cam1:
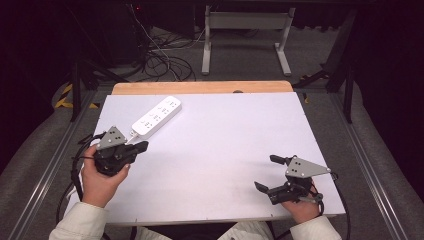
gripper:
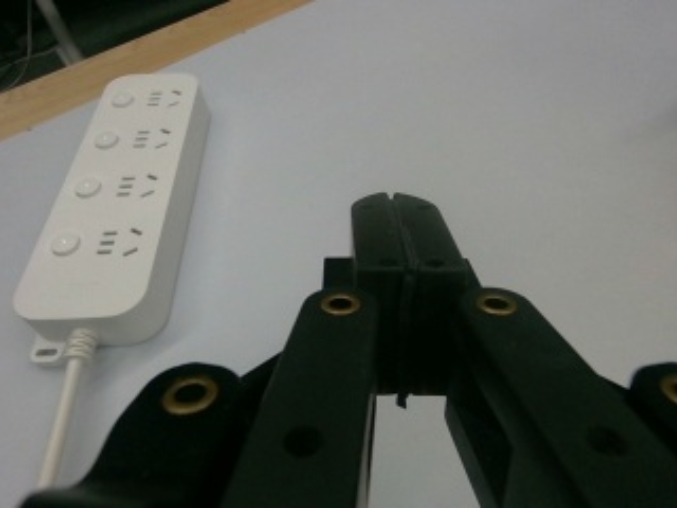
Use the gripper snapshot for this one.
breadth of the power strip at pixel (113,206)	7.8 centimetres
